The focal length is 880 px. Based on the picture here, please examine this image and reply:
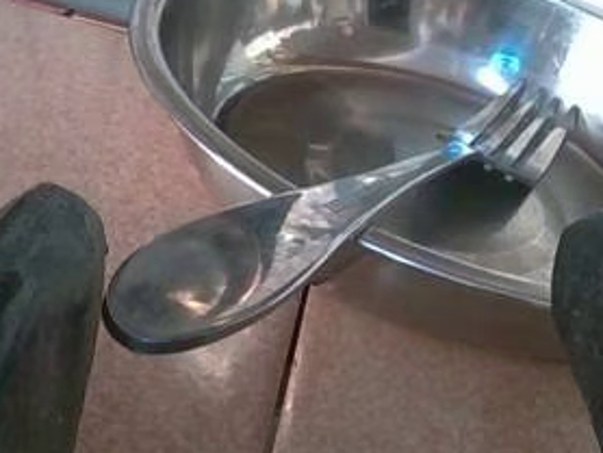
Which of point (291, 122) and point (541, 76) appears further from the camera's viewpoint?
point (541, 76)

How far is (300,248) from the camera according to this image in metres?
0.119

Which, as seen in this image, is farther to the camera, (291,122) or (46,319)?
(291,122)

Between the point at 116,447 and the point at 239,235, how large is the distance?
0.122 feet

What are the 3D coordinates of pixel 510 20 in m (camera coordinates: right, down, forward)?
(0.055, -0.054, 0.230)

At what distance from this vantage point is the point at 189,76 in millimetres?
186

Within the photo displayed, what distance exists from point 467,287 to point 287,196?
1.26 inches

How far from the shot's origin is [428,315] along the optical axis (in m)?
0.152

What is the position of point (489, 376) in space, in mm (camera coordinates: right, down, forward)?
(33, 26, 156)

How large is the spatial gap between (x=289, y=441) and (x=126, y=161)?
75 mm

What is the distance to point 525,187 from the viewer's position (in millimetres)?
211

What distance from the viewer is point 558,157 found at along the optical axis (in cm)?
22.1

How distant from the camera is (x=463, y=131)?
0.695 feet

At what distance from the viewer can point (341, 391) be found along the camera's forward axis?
14.5cm

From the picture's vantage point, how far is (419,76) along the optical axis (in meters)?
0.231

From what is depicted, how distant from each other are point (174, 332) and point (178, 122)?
2.04 inches

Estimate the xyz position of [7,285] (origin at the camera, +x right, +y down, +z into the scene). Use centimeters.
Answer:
(-2.6, 0.5, 7.5)

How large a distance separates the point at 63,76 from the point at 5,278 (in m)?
0.136

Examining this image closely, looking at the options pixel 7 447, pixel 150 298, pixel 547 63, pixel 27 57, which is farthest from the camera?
pixel 547 63

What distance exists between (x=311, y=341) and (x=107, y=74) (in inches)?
3.69

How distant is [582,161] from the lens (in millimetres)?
220

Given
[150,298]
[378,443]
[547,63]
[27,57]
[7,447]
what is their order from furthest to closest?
[547,63] → [27,57] → [378,443] → [150,298] → [7,447]

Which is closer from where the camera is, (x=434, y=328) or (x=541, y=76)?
(x=434, y=328)
